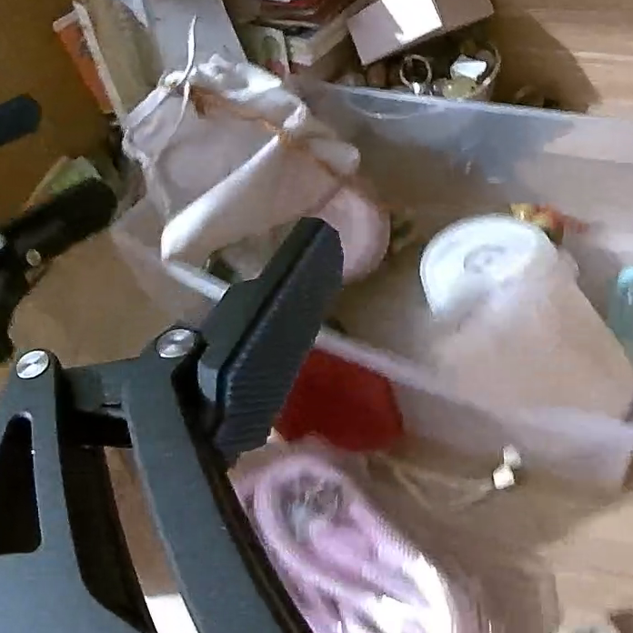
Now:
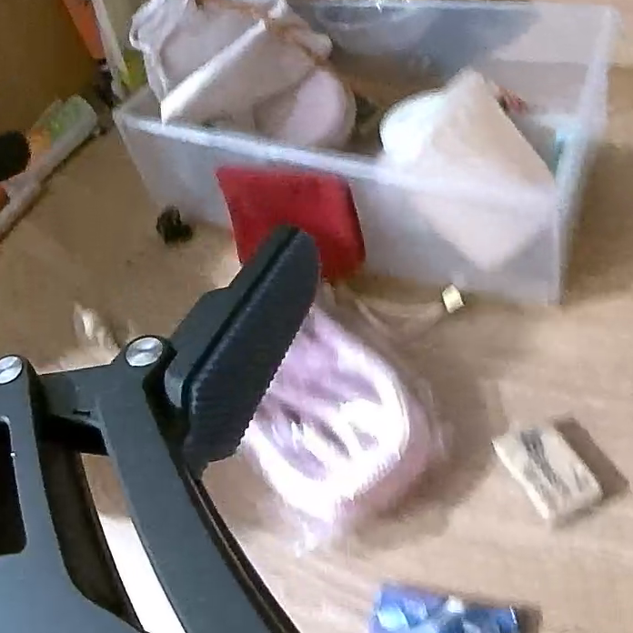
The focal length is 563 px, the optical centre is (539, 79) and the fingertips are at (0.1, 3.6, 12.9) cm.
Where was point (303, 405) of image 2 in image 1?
[341, 593]
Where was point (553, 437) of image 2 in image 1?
out of view
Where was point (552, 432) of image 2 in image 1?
[611, 630]
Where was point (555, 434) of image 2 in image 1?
[613, 632]
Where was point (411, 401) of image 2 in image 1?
[459, 602]
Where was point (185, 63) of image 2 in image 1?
[187, 182]
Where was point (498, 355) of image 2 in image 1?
[554, 540]
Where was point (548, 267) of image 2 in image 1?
[612, 443]
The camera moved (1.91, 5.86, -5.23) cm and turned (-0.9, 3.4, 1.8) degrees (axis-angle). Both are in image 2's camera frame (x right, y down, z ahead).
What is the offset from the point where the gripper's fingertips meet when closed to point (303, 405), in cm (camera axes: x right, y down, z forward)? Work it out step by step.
Same point in image 1: (341, 593)
Lens distortion: too large to triangulate
Depth by eye ~ 17.9 cm
Right of the camera ~ -9.3 cm
Down from the camera ~ 12.8 cm
Offset = (right, down, depth) - fingertips = (-9.3, 12.8, 17.9) - (0.1, 3.6, 12.9) = (-9.4, 9.2, 5.0) cm
Would closing now pinch that exact spot? no
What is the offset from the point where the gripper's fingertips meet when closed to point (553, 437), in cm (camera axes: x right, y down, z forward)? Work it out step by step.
Same point in image 1: out of view, so can't triangulate
Depth by eye ~ 17.7 cm
Right of the camera ~ 0.5 cm
Down from the camera ~ 13.2 cm
Offset = (right, down, depth) - fingertips = (0.5, 13.2, 17.7) - (0.1, 3.6, 12.9) = (0.4, 9.6, 4.8) cm
Would closing now pinch that exact spot? no
